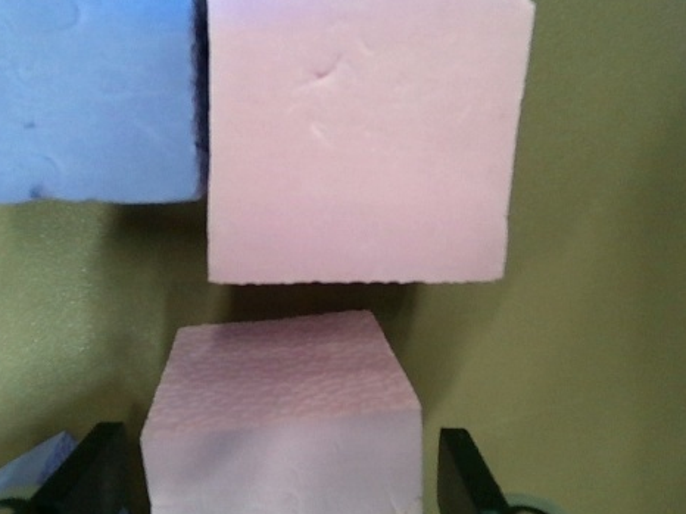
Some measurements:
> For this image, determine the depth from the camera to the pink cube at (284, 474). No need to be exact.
The pink cube at (284, 474) sits about 12 centimetres away.
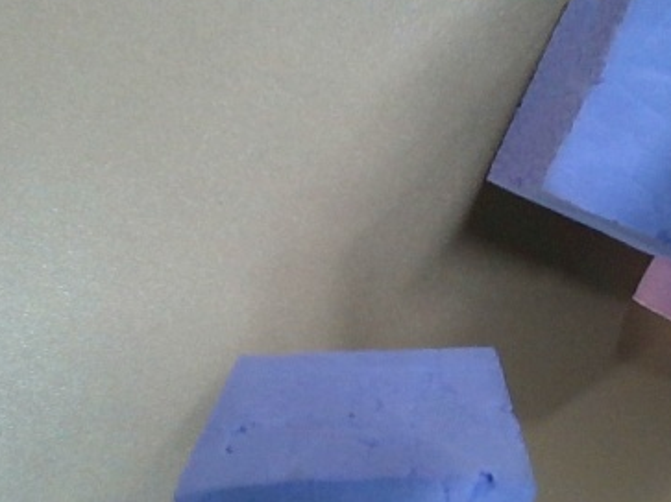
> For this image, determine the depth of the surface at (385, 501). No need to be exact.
The surface at (385, 501) sits about 12 centimetres away.
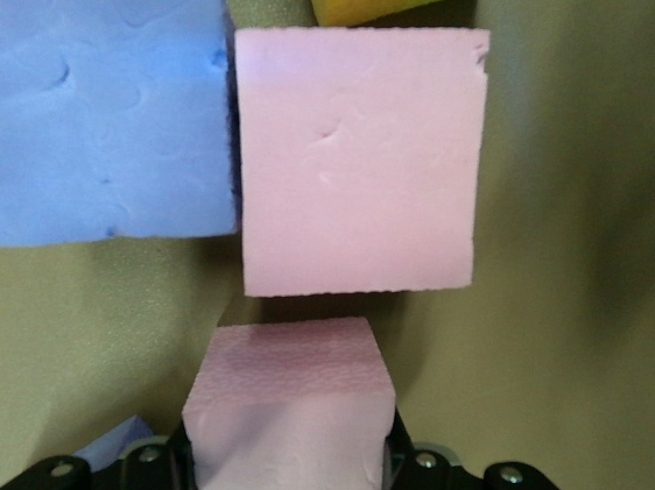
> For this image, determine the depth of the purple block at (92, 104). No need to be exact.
The purple block at (92, 104) sits about 10 centimetres away.
